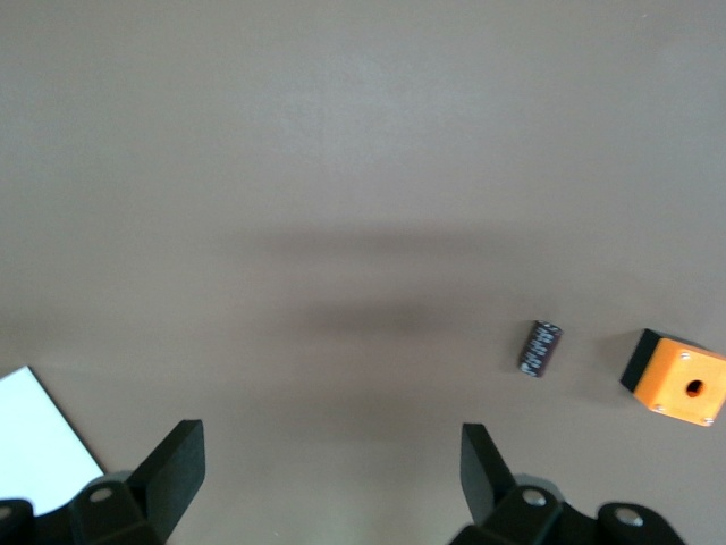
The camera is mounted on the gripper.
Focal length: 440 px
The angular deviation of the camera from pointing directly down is 14°.
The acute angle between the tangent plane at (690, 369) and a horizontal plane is 3°.
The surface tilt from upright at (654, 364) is 3°.
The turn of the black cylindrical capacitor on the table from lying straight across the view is 69°.
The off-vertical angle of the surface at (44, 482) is 1°.
